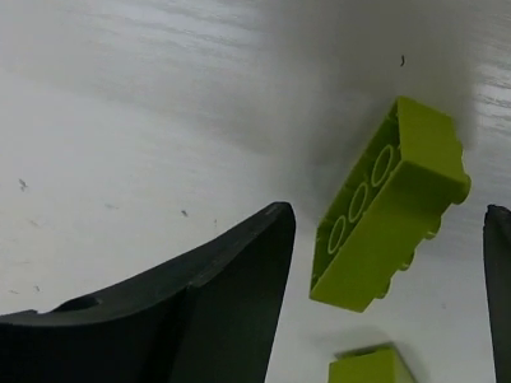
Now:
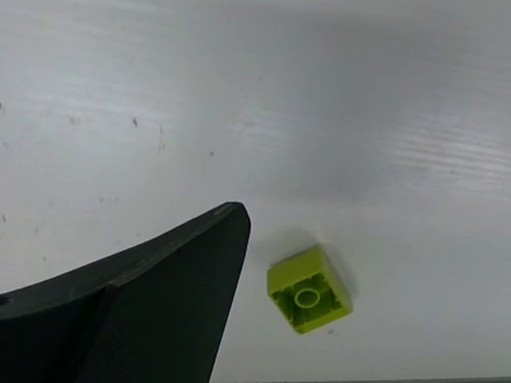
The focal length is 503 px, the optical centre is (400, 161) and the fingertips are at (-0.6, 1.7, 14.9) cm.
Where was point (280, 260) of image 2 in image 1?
[346, 353]
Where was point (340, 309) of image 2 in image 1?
out of view
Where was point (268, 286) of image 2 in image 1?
out of view
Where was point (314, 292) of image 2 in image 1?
out of view
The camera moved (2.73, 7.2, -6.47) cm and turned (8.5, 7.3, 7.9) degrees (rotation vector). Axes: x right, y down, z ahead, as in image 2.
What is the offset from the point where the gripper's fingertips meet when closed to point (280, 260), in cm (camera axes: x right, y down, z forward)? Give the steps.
In image 1: (346, 353)
Lens distortion: small
Corrected for the turn = (346, 353) rotated by (-8.5, -7.3, -7.9) degrees = (309, 460)
Shift in y = 460 - 260 = 200 px
Pixels from centre = 460 - 161 = 299 px
Depth = (focal length * move down - pixels from centre * move ahead) / shift = (503 * 7.2 - 299 * (-6.47)) / 200 = (3621.6 - (-1934.53)) / 200 = 5556.13 / 200 = 27.8 cm
Right of the camera = (x - centre x) * depth / focal length = (280 - 400) * 27.8 / 503 = -6.6 cm
Down from the camera = (y - centre y) * depth / focal length = (260 - 161) * 27.8 / 503 = 5.5 cm
Offset = (right, down, depth) - fingertips = (-6.6, 5.5, 27.8) - (-0.6, 1.7, 14.9) = (-6.0, 3.8, 12.9) cm
Would closing now pinch that exact spot? no
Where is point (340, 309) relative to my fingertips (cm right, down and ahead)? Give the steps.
In image 1: out of view, so can't triangulate
Estimated depth: about 27.4 cm
Right of the camera = (x - centre x) * depth / focal length = (340 - 400) * 27.4 / 503 = -3.3 cm
Down from the camera = (y - centre y) * depth / focal length = (309 - 161) * 27.4 / 503 = 8.1 cm
Offset = (right, down, depth) - fingertips = (-3.3, 8.1, 27.4) - (-0.6, 1.7, 14.9) = (-2.7, 6.4, 12.5) cm
Would closing now pinch that exact spot? no
